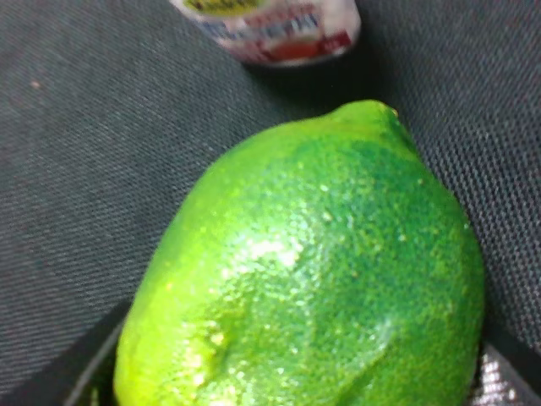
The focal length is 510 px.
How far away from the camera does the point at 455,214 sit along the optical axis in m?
0.088

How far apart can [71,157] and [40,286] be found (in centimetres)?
4.5

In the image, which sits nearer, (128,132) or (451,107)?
(451,107)

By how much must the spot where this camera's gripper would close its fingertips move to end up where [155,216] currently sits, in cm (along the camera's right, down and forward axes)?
(-4.1, -2.7, 4.4)

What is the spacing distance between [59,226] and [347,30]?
0.113 meters

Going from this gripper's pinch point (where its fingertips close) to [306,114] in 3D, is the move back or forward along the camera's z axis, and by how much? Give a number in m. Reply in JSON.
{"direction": "forward", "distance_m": 0.032}

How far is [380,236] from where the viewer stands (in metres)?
0.080

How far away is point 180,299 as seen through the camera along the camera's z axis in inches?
3.15

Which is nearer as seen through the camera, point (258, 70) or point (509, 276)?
point (509, 276)

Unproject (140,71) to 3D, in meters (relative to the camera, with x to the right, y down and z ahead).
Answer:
(-0.042, -0.044, 0.168)

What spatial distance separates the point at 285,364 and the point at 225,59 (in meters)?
0.109

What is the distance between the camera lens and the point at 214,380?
77 mm

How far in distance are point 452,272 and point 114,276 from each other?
0.116m

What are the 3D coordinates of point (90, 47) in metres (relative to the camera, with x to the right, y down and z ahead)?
(-0.060, -0.053, 0.174)

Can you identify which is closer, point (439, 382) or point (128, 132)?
point (439, 382)

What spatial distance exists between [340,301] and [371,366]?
0.034 feet

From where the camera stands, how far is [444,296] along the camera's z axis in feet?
0.267

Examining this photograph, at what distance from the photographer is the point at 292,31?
4.96 inches

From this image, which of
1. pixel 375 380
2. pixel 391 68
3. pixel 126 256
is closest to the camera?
pixel 375 380

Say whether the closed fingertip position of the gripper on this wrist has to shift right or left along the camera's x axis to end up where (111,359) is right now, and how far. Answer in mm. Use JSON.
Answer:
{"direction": "left", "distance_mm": 36}

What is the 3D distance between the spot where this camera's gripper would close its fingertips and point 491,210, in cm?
6.4

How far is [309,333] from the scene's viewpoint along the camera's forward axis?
7.7cm

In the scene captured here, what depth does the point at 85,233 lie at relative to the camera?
6.72 inches

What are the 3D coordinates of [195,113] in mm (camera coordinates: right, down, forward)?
(-23, -29, 162)

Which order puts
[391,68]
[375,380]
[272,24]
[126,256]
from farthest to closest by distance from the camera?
[126,256]
[391,68]
[272,24]
[375,380]

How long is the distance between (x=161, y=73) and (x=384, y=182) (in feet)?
0.348

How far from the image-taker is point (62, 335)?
0.171m
